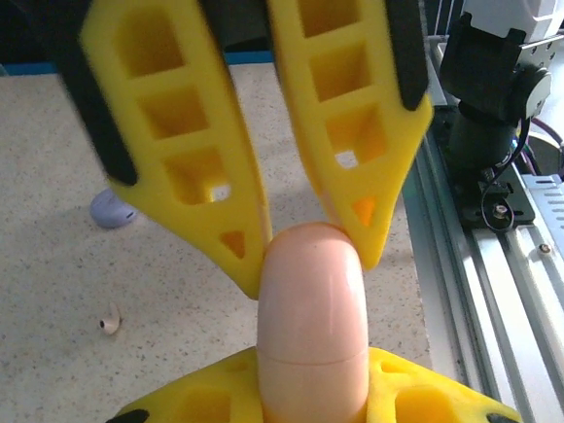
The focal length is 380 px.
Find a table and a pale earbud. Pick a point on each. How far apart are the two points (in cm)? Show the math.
Table: pixel (49, 282), depth ≈ 35.5 cm
Pale earbud: pixel (110, 319), depth ≈ 31.4 cm
Difference across the image ≈ 8.5 cm
Depth difference = 35.5 - 31.4 = 4.1 cm
Distance = √(difference across the image² + depth difference²) = √(8.5² + 4.1²) = 9.4 cm
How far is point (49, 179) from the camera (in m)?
0.453
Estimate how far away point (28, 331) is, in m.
0.324
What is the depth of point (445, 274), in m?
0.342
